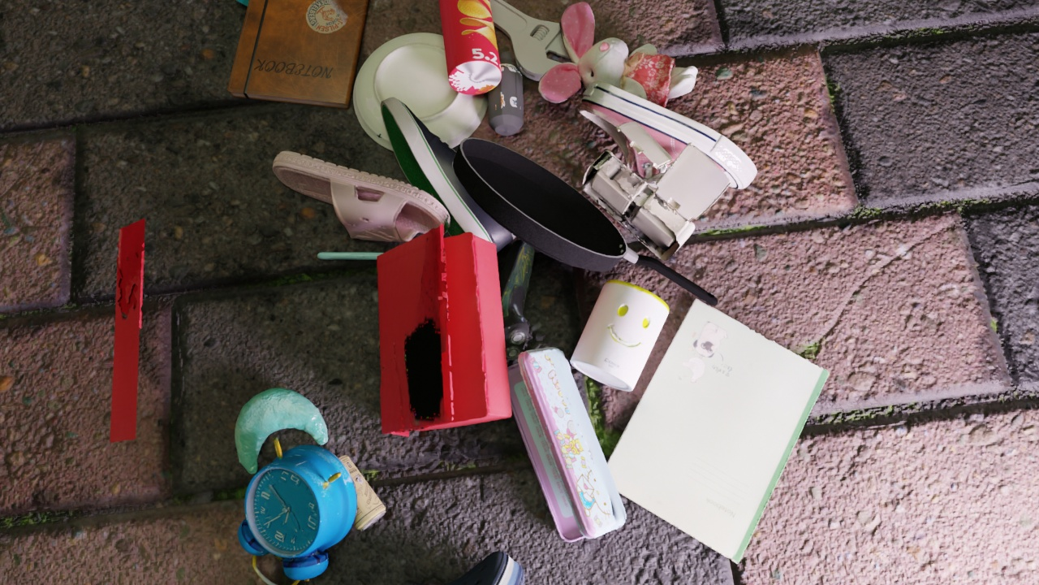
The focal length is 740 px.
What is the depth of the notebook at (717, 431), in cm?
87.5
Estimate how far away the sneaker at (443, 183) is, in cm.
92.5
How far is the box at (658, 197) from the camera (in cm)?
85.6
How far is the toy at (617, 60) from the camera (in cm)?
96.2
